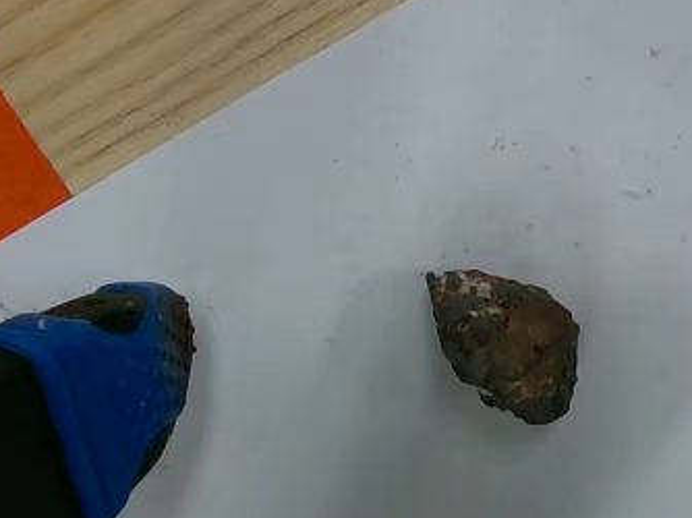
The picture puts the mineral at a depth of 4 inches.
From where the picture was taken, the white paper is about 5 inches away.
